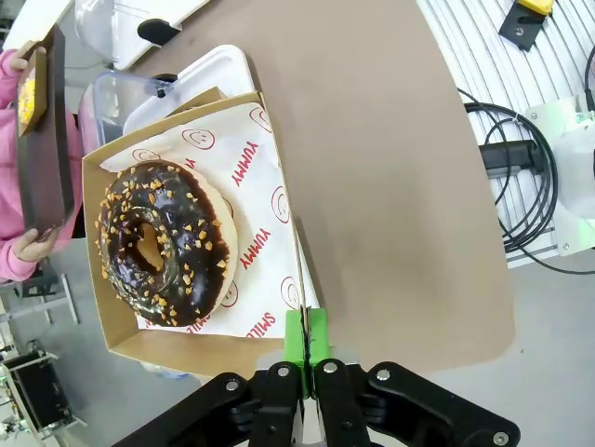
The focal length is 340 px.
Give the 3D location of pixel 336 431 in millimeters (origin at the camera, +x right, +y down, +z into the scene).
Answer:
(10, 50, 72)

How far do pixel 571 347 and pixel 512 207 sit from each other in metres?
1.041

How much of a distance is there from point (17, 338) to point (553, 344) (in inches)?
255.77

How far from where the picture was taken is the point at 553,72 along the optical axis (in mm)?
388

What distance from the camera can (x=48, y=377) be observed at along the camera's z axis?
307.6 cm

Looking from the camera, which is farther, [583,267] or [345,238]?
[583,267]

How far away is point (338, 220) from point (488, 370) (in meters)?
1.163

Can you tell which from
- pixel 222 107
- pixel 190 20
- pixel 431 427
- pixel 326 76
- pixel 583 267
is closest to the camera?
pixel 431 427

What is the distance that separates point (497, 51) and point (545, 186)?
9.16 inches

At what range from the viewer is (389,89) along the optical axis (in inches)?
15.23

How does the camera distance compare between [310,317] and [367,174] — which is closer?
[310,317]

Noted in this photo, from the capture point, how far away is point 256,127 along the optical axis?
0.597ft

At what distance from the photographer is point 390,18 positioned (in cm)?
36.8

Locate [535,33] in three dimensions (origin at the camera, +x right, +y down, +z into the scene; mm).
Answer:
(384, -314, 377)

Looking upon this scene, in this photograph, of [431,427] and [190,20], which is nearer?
[431,427]

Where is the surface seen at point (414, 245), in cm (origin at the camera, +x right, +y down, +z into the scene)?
(14.5, 2.2, 40.1)

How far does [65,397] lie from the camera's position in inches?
128.41

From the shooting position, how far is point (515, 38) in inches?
15.62

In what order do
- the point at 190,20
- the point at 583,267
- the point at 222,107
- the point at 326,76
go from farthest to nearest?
the point at 583,267
the point at 190,20
the point at 326,76
the point at 222,107

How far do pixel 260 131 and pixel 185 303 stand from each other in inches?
4.09

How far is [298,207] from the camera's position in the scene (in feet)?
1.515

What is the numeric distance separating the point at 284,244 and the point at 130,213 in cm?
9.1

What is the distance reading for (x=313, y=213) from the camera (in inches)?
17.88
